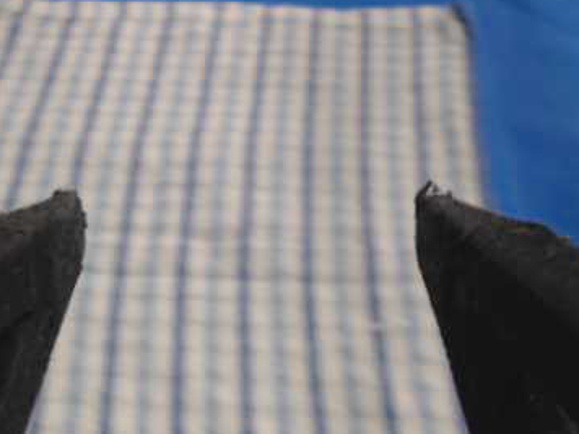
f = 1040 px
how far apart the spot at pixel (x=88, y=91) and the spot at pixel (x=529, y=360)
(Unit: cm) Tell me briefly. Approximately 43.2 cm.
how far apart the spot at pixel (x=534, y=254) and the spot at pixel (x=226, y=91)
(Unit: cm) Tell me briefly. Approximately 40.9 cm.
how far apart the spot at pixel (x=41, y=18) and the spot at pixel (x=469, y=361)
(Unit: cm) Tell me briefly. Approximately 46.5 cm.
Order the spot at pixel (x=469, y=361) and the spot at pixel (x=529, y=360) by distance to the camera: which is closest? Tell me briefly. The spot at pixel (x=529, y=360), I think.
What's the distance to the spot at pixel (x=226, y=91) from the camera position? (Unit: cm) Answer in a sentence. That's 52.5 cm.
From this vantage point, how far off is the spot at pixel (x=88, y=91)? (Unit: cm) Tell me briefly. Approximately 52.1 cm.
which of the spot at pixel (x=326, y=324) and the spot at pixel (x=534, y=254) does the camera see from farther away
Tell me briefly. The spot at pixel (x=326, y=324), by depth.
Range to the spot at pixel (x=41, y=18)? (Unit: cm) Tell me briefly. Roughly 56.0 cm from the viewpoint.
